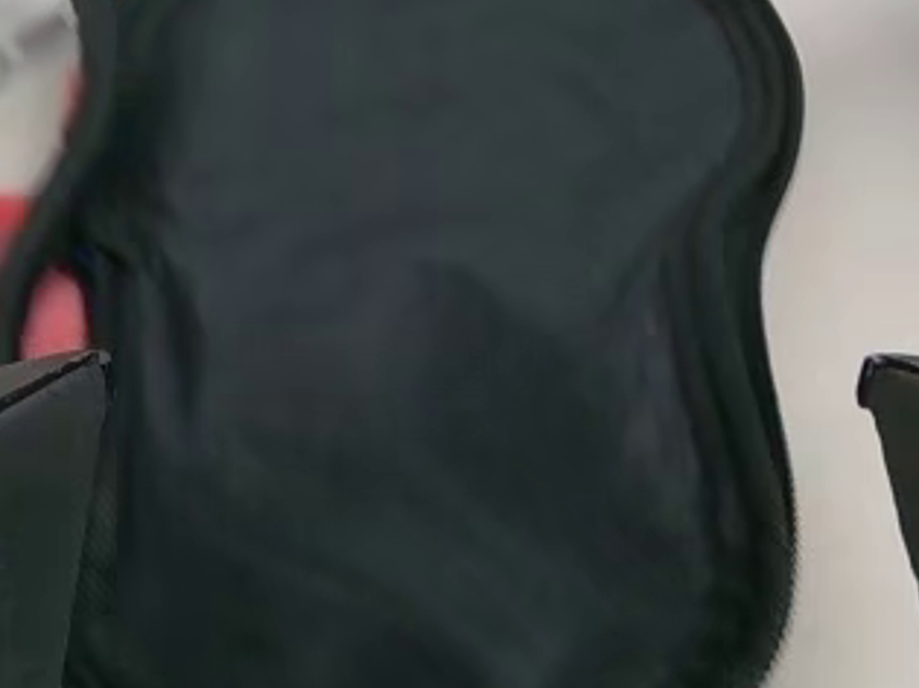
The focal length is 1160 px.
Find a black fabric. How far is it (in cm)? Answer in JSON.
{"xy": [427, 202], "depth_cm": 24.5}
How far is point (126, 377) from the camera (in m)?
0.206
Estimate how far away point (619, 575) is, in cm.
18.0
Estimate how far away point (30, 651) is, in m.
0.081
